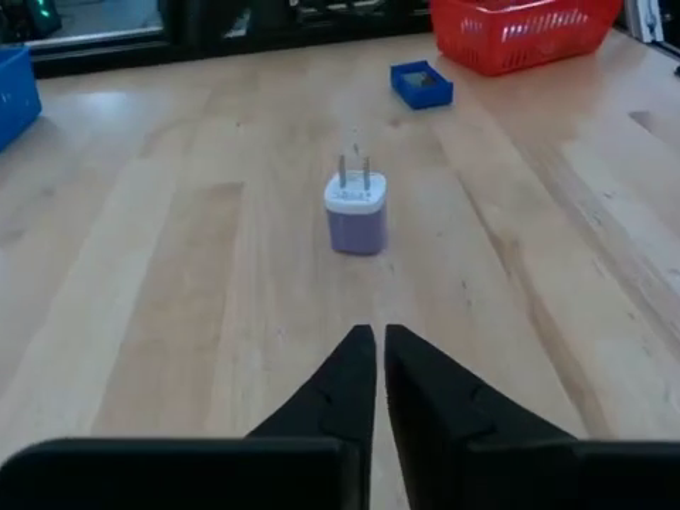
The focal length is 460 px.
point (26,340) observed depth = 21.8 centimeters.
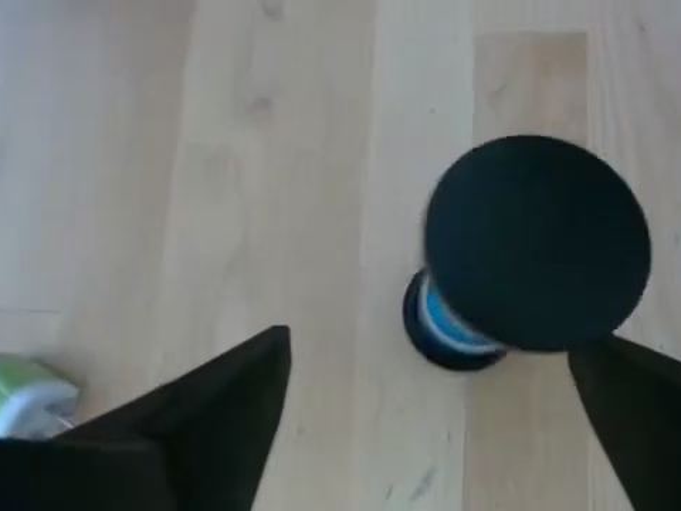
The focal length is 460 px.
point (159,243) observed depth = 21.7 centimeters.
